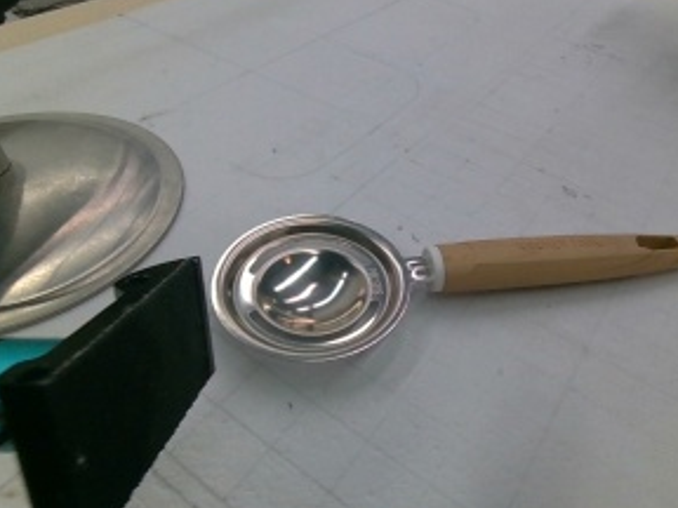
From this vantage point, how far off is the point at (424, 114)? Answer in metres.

Approximately 0.307 metres

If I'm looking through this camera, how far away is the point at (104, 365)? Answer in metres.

Approximately 0.069 metres

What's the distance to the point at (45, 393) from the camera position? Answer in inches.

Approximately 2.3 inches

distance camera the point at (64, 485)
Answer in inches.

Approximately 2.4 inches

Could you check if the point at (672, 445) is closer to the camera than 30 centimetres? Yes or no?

Yes

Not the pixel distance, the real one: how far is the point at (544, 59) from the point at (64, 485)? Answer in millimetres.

Approximately 393 millimetres

